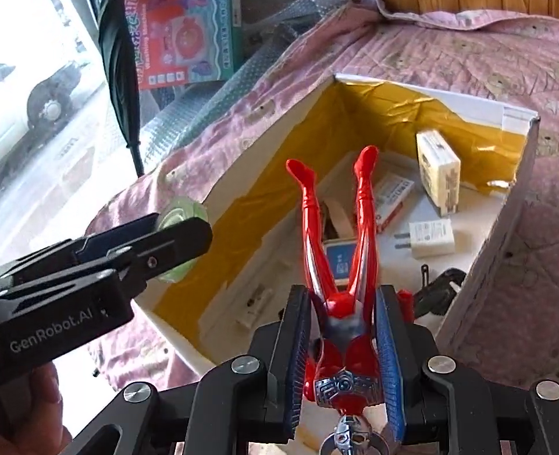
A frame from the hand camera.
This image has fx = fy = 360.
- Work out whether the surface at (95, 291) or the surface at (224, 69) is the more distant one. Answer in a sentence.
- Of the two, the surface at (95, 291) and the surface at (224, 69), the farther is the surface at (224, 69).
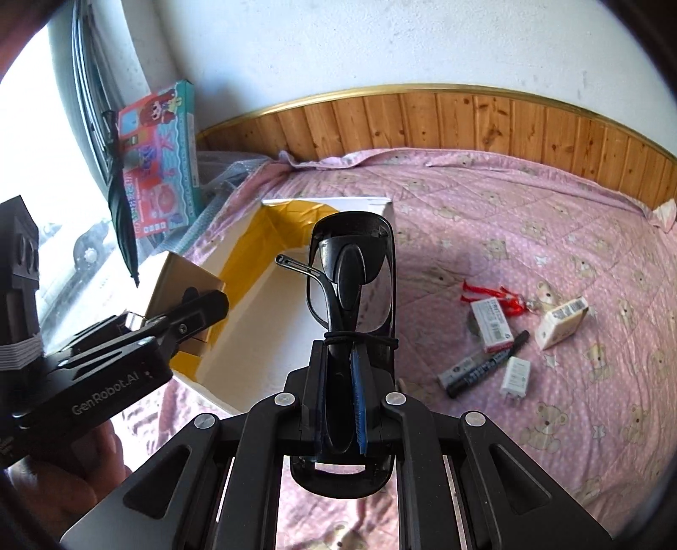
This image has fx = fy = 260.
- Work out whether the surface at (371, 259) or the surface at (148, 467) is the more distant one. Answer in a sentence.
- Of the two, the surface at (371, 259) and the surface at (148, 467), the farther is the surface at (371, 259).
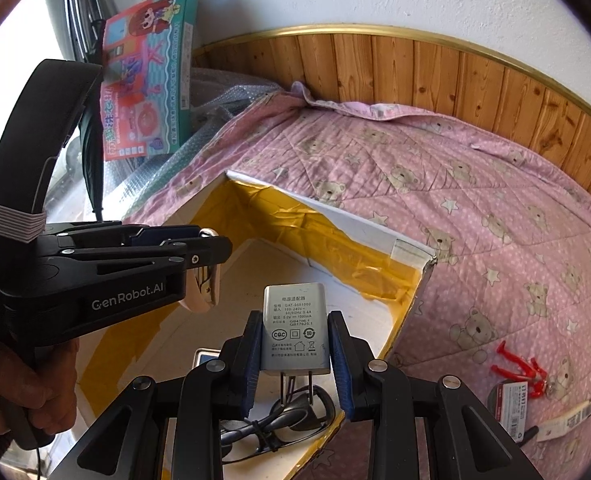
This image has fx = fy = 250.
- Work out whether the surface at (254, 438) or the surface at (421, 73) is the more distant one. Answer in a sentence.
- Of the two, the surface at (254, 438) and the surface at (421, 73), the farther is the surface at (421, 73).
